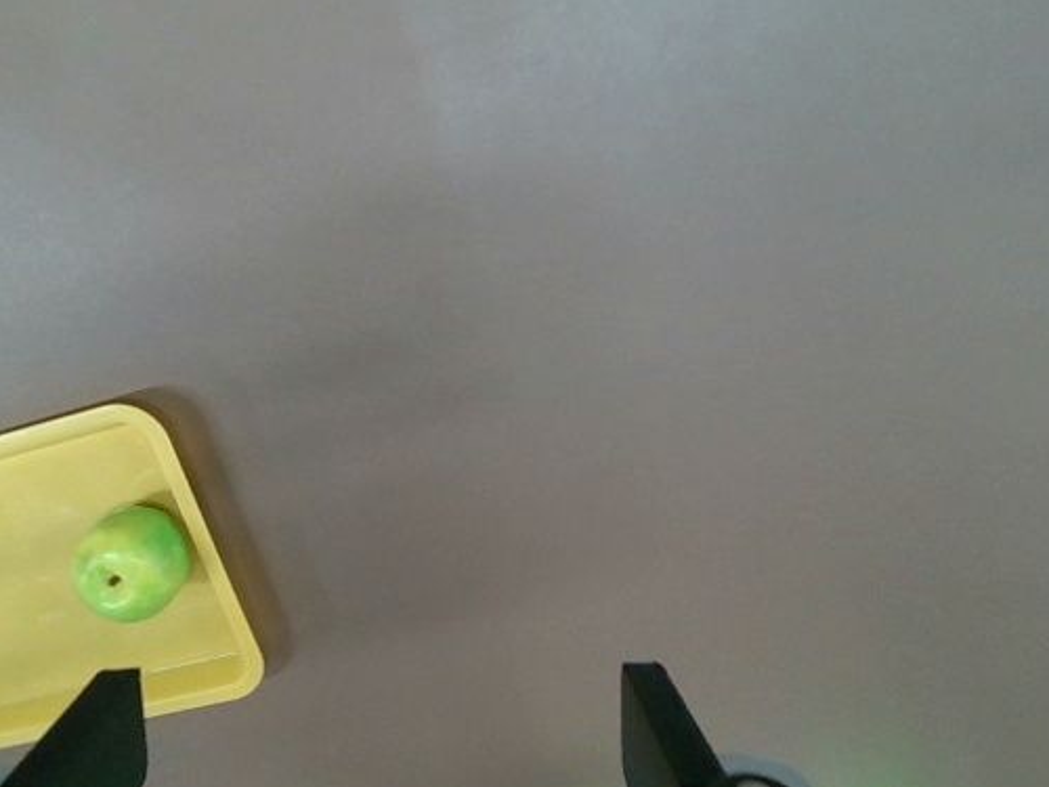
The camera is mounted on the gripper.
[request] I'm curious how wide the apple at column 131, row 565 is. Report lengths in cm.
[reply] 8.3 cm
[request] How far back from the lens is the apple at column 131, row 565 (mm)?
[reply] 575 mm
